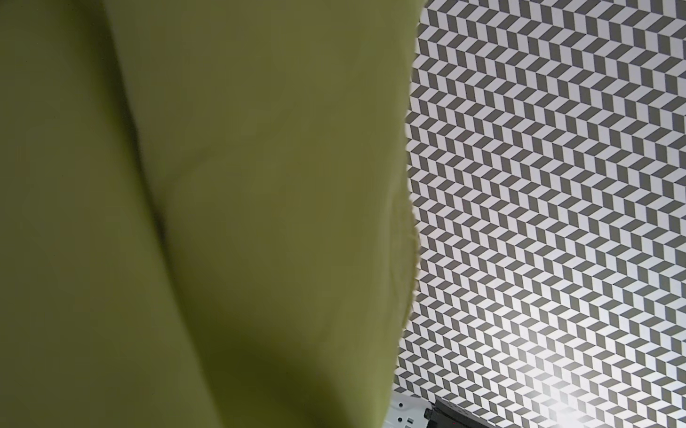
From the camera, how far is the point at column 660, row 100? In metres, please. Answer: I'd estimate 0.552 metres.
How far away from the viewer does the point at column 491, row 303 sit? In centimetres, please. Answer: I'd say 70.1 centimetres.
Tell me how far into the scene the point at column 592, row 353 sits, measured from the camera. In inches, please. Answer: I'd estimate 25.0 inches.
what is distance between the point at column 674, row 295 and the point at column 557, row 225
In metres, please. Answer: It's about 0.240 metres.
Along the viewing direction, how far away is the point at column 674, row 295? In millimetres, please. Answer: The camera is 578 millimetres from the point at column 674, row 295.
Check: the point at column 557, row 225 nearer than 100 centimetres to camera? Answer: Yes.
